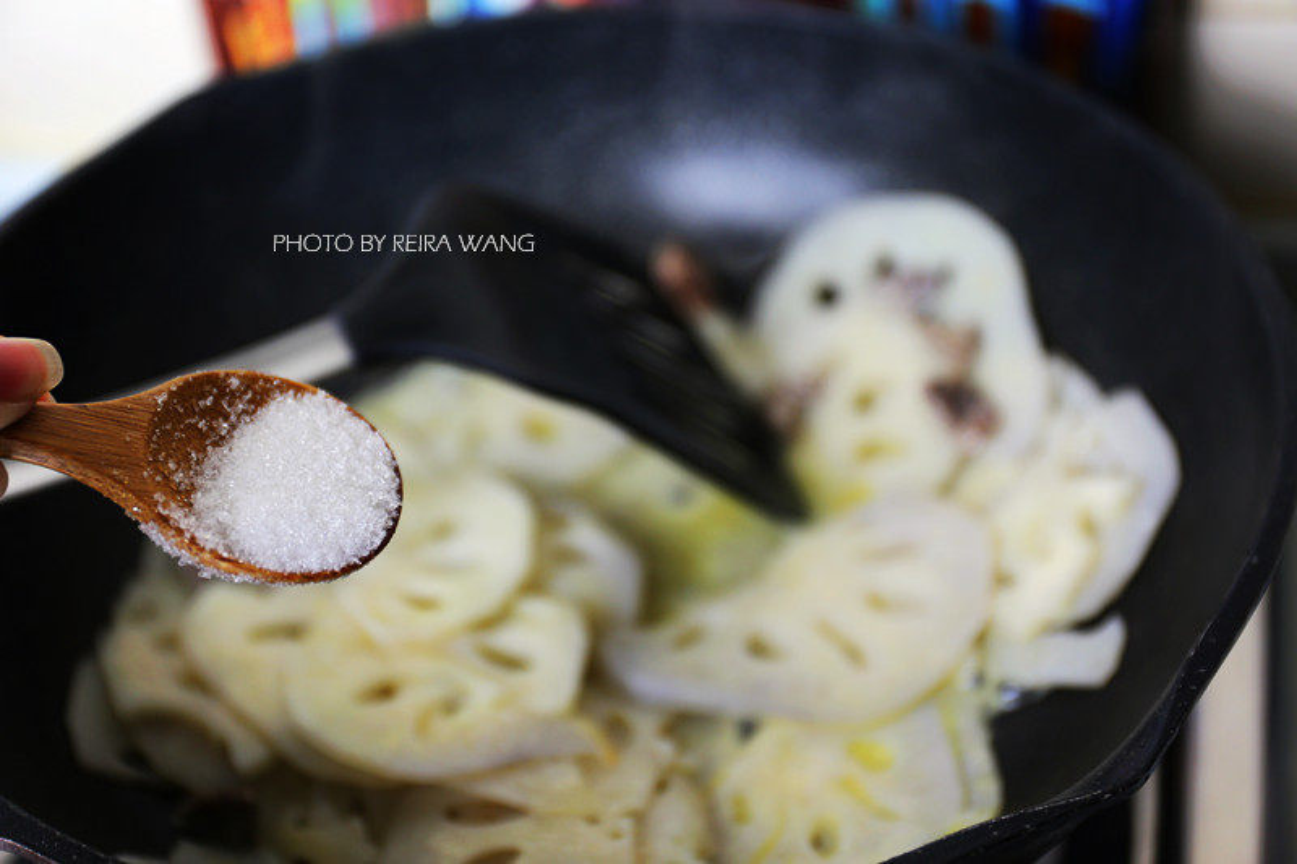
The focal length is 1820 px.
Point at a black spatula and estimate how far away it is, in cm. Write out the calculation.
Pixel: (565, 334)
Edge pixels: (396, 253), (801, 503)
Size in the image = √((801 - 396)² + (503 - 253)²) = 476 px
True size ≈ 9.7 cm
Depth = focal length × true size / size in the image = 1820 × 9.7 / 476 = 37.1 cm
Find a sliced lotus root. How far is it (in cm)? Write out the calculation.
Pixel: (827, 623)
Edge pixels: (629, 688), (989, 568)
Size in the image = √((989 - 629)² + (688 - 568)²) = 379 px
True size ≈ 7.2 cm
Depth = focal length × true size / size in the image = 1820 × 7.2 / 379 = 34.6 cm
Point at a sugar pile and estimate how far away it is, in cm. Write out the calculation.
Pixel: (295, 488)
Edge pixels: (175, 514), (394, 467)
Size in the image = √((394 - 175)² + (514 - 467)²) = 224 px
True size ≈ 3.3 cm
Depth = focal length × true size / size in the image = 1820 × 3.3 / 224 = 26.8 cm
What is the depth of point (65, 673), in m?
0.340
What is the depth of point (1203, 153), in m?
0.441
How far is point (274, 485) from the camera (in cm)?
26.7
